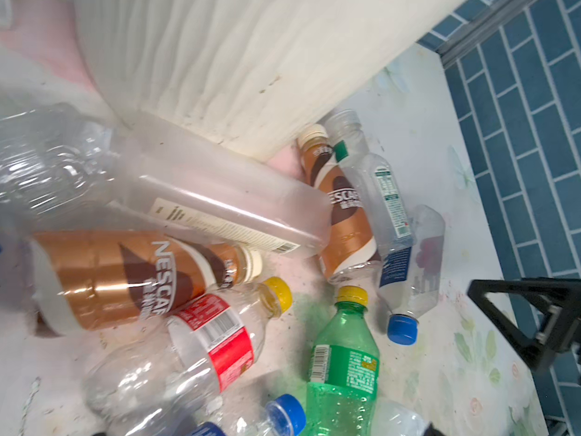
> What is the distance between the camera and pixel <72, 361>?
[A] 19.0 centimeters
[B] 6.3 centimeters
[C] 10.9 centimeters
[A]
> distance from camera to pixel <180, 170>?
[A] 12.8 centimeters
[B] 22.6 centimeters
[B]
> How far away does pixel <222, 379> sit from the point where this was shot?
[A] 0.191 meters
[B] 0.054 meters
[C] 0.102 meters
[A]
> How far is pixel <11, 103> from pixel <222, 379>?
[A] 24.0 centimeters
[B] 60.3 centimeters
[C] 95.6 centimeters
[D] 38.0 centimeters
[A]
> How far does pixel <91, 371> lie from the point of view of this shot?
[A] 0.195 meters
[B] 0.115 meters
[A]
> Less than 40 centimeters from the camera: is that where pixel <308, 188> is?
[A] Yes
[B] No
[A]
